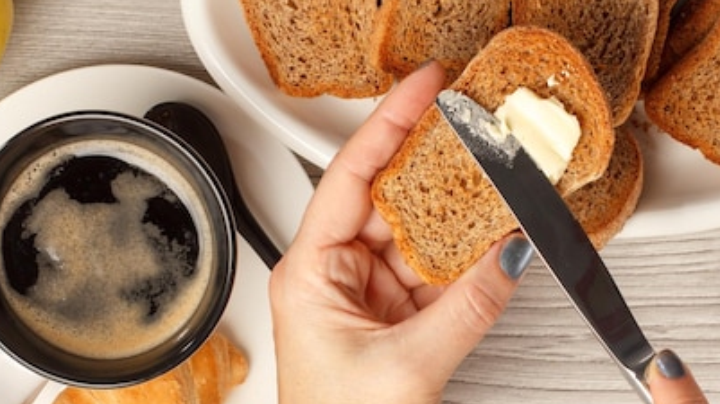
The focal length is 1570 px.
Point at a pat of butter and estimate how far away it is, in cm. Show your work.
Position in the image: (541, 130)
Opposite edges: (512, 92), (566, 169)
Apparent span = √((566 - 512)² + (169 - 92)²) = 94 px
True span ≈ 3.2 cm
Distance from the camera = focal length × true span / apparent span = 1570 × 3.2 / 94 = 53.4 cm
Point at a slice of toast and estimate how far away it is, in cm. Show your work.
Position in the image: (451, 176)
Opposite edges: (399, 250), (577, 51)
Apparent span = √((577 - 399)² + (250 - 51)²) = 267 px
True span ≈ 9.4 cm
Distance from the camera = focal length × true span / apparent span = 1570 × 9.4 / 267 = 55.3 cm
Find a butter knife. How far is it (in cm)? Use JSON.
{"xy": [553, 234], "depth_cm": 53.4}
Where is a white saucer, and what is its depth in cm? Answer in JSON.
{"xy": [241, 316], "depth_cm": 60.9}
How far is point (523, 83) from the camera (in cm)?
53.9
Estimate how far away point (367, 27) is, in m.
0.589
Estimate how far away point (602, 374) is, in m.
0.631
